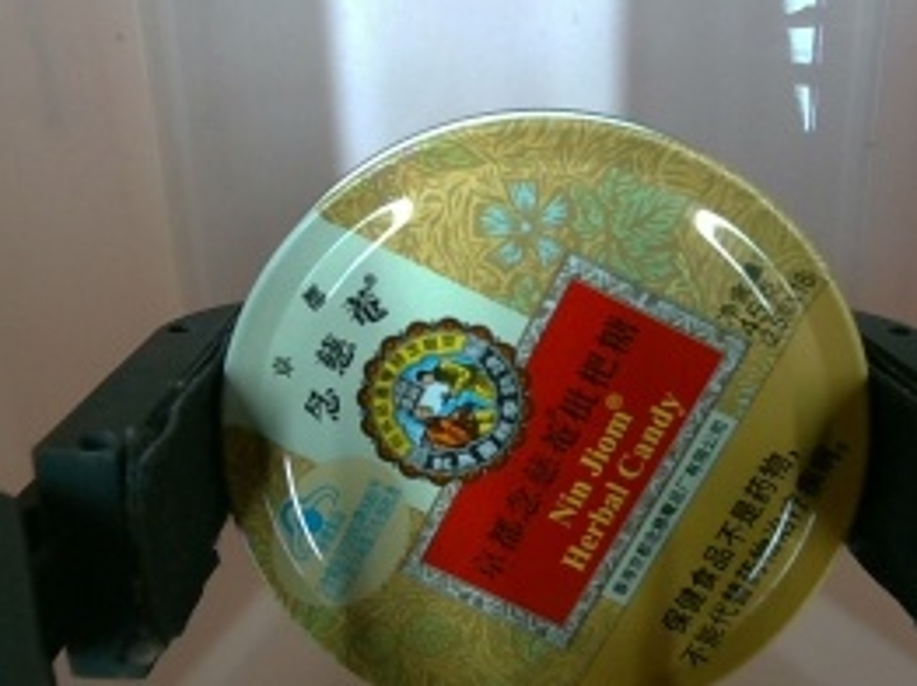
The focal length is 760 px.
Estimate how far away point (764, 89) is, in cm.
14.9
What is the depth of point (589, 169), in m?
0.07
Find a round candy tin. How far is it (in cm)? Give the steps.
Position in the image: (547, 365)
Edge pixels: (225, 414), (862, 414)
Span in pixels = 862 − 225 = 637 px
True span ≈ 6.1 cm
Distance = focal length × true span ÷ span in pixels = 760 × 6.1 ÷ 637 = 7.3 cm
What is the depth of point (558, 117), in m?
0.07
